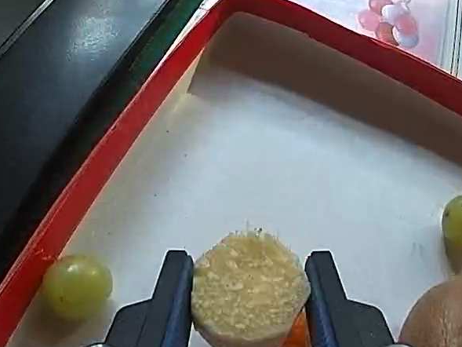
A gripper closing on the pale round fruit slice at pixel (252, 290) needs an opening of about 3 cm.
Between the kiwi and the pale round fruit slice at pixel (252, 290), the object deeper in the scene is the kiwi.
